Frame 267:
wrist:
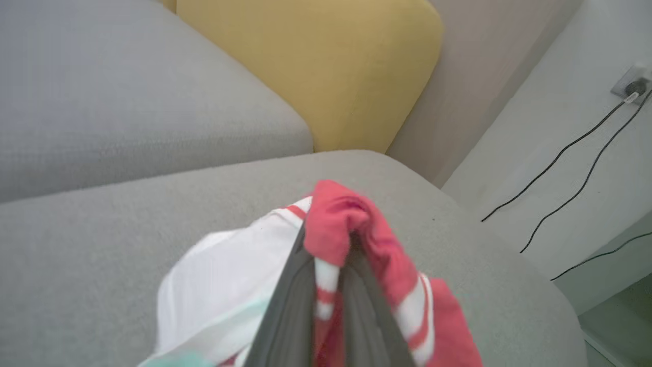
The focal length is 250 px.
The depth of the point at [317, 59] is 587 mm.
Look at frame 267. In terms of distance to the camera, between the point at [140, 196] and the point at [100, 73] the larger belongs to the point at [100, 73].
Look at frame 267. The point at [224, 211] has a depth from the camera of 241 mm.
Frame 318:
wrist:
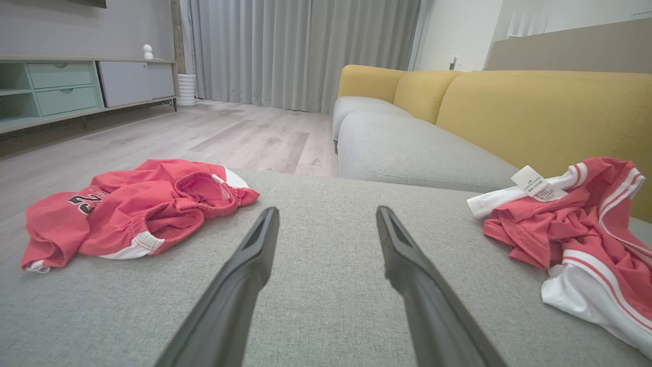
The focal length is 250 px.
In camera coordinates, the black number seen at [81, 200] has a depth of 262 mm.
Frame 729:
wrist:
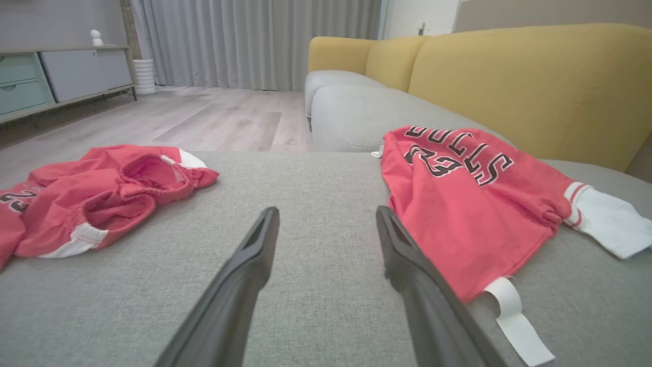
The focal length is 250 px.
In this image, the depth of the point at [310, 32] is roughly 3225 mm.
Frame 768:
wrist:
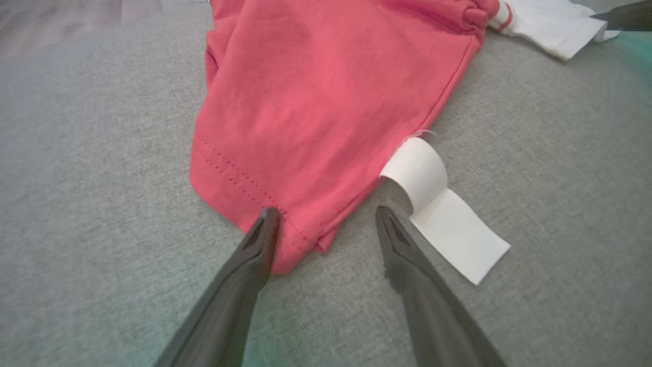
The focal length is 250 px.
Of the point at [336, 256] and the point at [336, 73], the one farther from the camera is the point at [336, 73].
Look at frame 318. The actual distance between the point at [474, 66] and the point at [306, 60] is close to 2282 mm.
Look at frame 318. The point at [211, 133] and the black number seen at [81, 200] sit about 1947 mm from each other.
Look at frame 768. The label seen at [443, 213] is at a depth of 104 mm.
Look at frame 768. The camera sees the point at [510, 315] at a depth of 88 mm.
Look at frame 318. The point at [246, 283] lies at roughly 76 mm from the camera.
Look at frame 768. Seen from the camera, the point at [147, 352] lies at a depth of 79 mm.
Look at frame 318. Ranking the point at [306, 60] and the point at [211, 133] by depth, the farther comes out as the point at [306, 60].
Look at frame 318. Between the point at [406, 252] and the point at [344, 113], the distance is 1800 mm.
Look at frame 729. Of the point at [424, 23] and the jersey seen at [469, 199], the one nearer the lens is the jersey seen at [469, 199].
